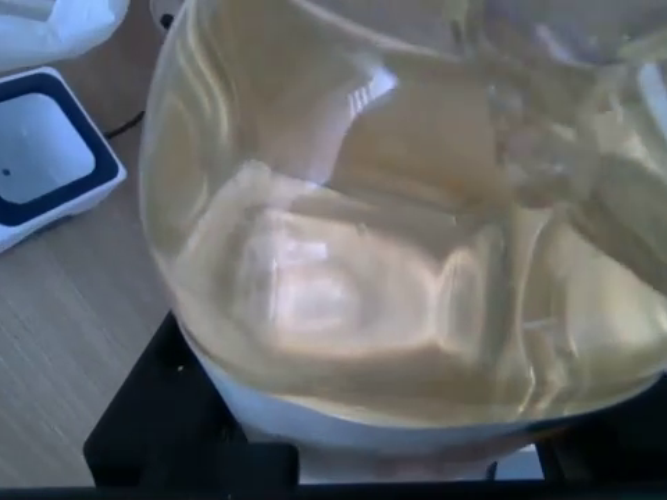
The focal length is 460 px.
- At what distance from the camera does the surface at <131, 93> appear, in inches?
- 17.0 inches.
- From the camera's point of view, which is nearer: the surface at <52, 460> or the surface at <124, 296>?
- The surface at <52, 460>.
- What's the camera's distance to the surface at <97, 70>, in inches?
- 16.1 inches.
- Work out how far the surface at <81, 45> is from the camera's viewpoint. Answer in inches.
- 13.1 inches.
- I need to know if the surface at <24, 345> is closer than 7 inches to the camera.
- No.
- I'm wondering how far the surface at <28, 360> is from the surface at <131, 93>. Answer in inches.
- 10.2 inches.
